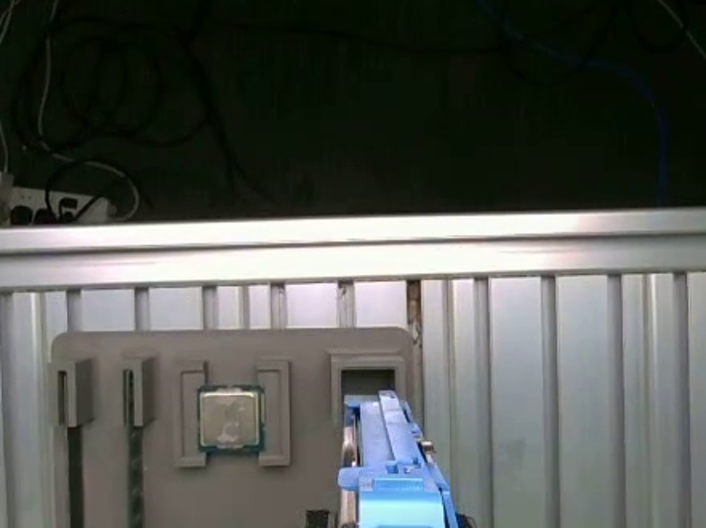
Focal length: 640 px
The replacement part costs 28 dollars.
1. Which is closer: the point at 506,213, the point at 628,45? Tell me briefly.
the point at 506,213
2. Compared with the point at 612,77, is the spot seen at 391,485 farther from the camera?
No.
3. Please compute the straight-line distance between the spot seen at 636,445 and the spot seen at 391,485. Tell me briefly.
roughly 29.2 centimeters
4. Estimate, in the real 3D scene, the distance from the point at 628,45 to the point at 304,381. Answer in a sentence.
I'd say 114.8 centimeters.
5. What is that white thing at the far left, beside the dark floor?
It looks like a power strip with plugs and cables in it.
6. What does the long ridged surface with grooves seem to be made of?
metal, probably aluminium
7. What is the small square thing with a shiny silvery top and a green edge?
a computer processor chip
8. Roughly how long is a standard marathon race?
about 42 kilometres
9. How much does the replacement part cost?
The replacement part costs 28 dollars.
